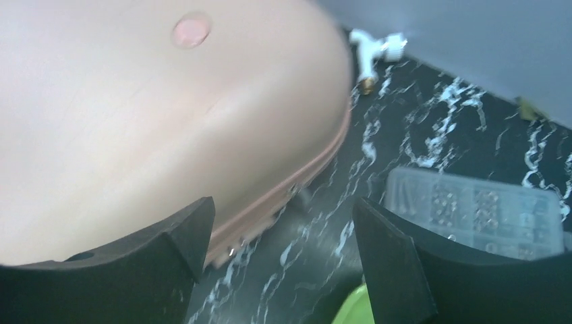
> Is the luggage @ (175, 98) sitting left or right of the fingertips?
left
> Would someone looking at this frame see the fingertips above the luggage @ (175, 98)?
no
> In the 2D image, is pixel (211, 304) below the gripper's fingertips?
yes
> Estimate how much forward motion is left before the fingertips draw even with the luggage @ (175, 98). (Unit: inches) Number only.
3.2
